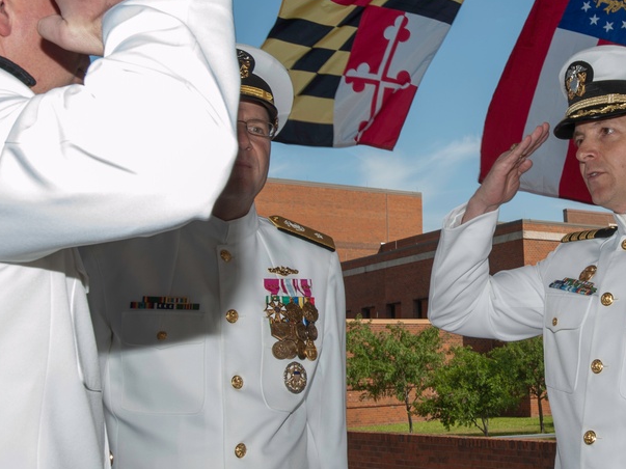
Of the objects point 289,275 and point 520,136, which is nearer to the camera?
point 289,275

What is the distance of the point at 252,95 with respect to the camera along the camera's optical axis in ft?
8.95

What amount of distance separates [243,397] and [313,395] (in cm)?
34

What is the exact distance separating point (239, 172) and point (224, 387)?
26.2 inches

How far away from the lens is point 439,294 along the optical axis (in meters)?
2.87

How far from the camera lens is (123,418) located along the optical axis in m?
2.36

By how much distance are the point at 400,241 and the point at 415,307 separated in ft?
11.6

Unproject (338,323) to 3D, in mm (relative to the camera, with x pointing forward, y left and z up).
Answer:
(2870, -92, -313)

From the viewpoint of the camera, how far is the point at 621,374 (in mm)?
2287

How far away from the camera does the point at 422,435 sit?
1058cm

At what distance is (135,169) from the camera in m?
0.94

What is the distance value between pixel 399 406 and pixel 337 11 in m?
25.9

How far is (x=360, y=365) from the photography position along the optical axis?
22472 mm

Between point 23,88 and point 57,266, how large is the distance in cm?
25

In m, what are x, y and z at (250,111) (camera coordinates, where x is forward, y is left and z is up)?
(2.73, 0.20, 0.41)

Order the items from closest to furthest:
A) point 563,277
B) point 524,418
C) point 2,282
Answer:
point 2,282 → point 563,277 → point 524,418

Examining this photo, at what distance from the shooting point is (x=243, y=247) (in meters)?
2.69

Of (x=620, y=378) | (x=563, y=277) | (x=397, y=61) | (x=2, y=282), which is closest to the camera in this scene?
(x=2, y=282)

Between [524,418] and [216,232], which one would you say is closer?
[216,232]

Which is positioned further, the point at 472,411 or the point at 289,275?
the point at 472,411

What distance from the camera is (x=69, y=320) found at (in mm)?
1218

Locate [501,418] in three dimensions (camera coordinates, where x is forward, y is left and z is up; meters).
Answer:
(26.01, -6.14, -6.00)

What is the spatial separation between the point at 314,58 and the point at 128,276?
2583 mm
